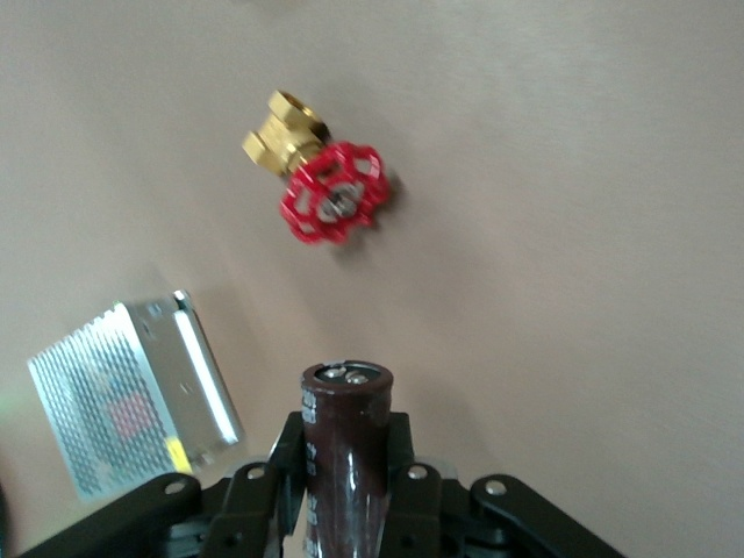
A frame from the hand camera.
When a scanner sweeps this picture from top to bottom, does it reach the red valve earlier than the brown capacitor? Yes.
After the wrist spins the camera 360 degrees about its viewing axis, where does the perforated metal box at (133, 392) appear, left or right? Left.
Where would you grab the perforated metal box at (133, 392), its right or left side, to pull it out toward the nearest side edge of the image? Left.
